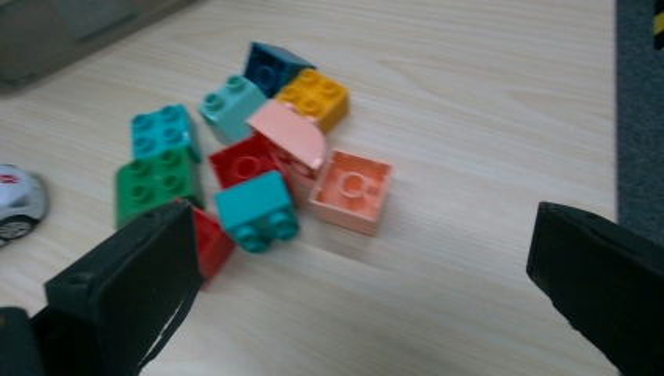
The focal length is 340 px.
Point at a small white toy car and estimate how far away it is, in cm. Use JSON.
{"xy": [18, 202], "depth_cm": 17.8}
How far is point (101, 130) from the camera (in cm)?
22.0
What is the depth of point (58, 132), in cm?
22.1
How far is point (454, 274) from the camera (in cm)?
16.2
